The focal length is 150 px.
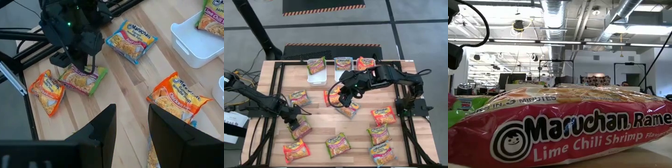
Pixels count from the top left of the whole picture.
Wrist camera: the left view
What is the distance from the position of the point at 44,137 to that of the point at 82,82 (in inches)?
8.70

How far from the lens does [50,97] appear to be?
1.656 feet

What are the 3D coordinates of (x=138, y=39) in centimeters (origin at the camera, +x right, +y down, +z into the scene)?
(8.8, -14.7, 49.4)

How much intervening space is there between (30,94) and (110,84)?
0.311 meters

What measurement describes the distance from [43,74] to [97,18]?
0.921ft

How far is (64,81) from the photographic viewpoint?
52.3cm

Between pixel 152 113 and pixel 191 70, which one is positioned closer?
pixel 152 113

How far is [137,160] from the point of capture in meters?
0.408

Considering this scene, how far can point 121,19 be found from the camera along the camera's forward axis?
22.67 inches

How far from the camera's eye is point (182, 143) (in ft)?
0.194

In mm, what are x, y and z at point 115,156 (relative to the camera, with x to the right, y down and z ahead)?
(10, 207, 427)

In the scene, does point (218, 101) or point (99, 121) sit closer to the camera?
point (99, 121)

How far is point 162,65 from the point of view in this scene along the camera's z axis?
0.477 metres

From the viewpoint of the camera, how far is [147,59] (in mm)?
498

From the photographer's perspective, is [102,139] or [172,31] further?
[172,31]

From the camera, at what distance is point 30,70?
61.4 cm

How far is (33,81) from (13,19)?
6.341 feet
